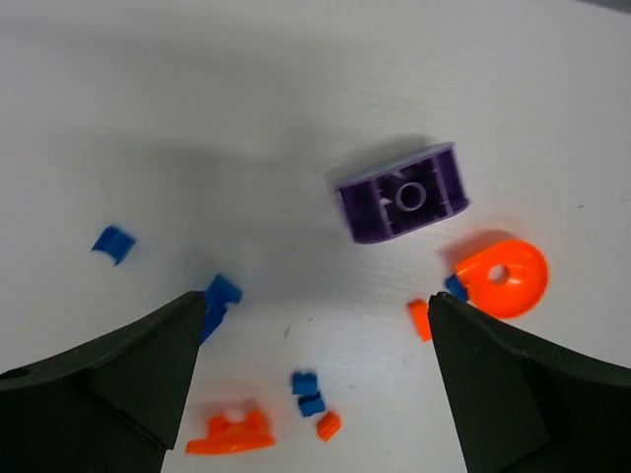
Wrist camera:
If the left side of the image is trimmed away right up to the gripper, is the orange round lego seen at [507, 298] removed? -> No.
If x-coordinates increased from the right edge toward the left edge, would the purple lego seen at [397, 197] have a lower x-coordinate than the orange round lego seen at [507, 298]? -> No.
